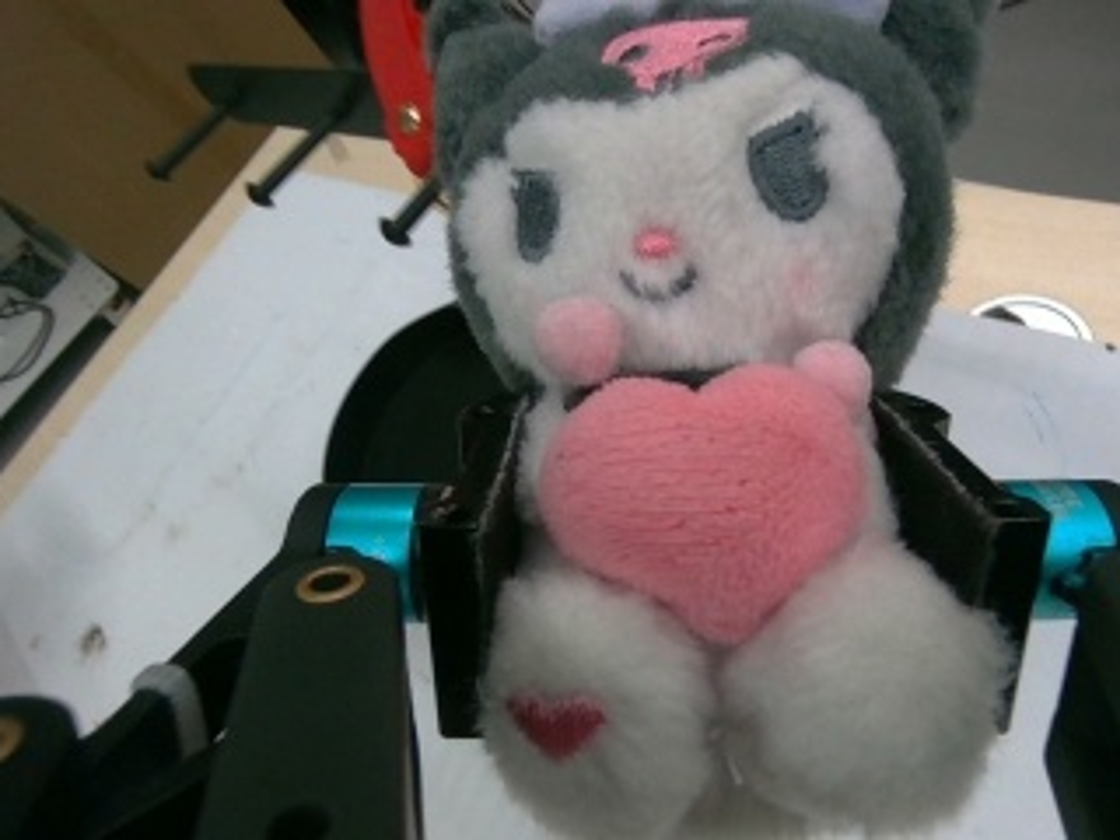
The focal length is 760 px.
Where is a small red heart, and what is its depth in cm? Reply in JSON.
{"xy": [561, 722], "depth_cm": 7.1}
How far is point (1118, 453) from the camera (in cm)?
27.0
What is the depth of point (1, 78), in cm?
146.8
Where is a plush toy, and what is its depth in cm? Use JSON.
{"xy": [743, 687], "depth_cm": 7.1}
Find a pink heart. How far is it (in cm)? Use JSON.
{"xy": [701, 481], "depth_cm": 7.1}
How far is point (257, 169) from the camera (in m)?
0.66
